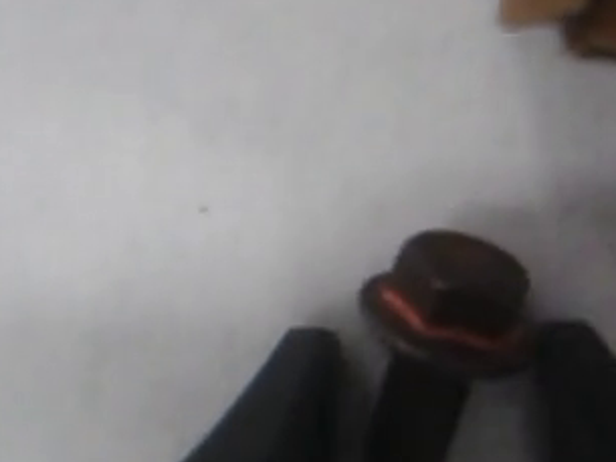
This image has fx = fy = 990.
the bolt at column 445, row 297/point column 59, row 178 closer to camera - The bolt at column 445, row 297
Distance (point column 303, row 111, the bolt at column 445, row 297) - 29 millimeters
distance between point column 112, row 81 and point column 608, row 136 - 59 millimeters
3D dist point column 247, row 237 to point column 27, row 15 - 36 millimeters
